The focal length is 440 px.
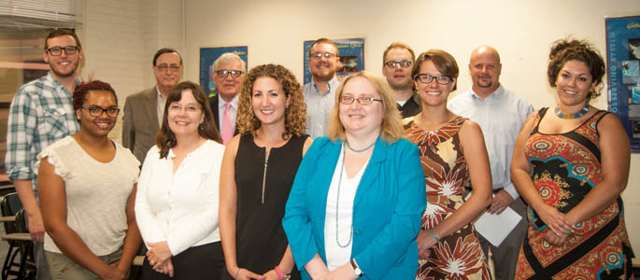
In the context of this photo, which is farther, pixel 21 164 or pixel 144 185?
pixel 21 164

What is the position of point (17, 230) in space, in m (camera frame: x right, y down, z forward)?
(-2.21, 0.66, 3.21)

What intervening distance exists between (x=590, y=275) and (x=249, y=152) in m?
1.79

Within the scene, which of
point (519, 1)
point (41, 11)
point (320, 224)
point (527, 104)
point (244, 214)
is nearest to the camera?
point (320, 224)

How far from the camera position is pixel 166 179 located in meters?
2.24

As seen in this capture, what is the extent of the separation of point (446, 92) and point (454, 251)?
75 centimetres

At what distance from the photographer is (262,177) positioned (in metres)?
2.07

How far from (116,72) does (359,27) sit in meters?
3.09

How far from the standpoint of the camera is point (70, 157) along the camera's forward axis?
91.7 inches

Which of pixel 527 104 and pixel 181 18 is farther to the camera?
pixel 181 18

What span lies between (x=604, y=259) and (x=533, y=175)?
1.73 feet

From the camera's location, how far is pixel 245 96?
2.22 metres

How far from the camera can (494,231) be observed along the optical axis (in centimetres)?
281

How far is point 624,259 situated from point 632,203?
2.17m

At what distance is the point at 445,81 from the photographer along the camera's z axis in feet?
7.07

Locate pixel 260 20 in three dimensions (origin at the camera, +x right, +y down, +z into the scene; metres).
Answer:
(-0.74, -1.49, 5.45)

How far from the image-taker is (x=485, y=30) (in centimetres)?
432

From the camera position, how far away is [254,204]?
6.77 feet

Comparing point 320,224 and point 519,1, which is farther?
point 519,1

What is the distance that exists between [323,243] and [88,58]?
15.6 feet

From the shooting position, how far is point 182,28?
5.88m

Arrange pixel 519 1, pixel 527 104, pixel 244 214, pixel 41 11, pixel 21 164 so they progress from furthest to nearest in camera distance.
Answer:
pixel 41 11, pixel 519 1, pixel 527 104, pixel 21 164, pixel 244 214

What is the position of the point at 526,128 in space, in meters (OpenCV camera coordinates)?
(1.21, -0.07, 2.57)
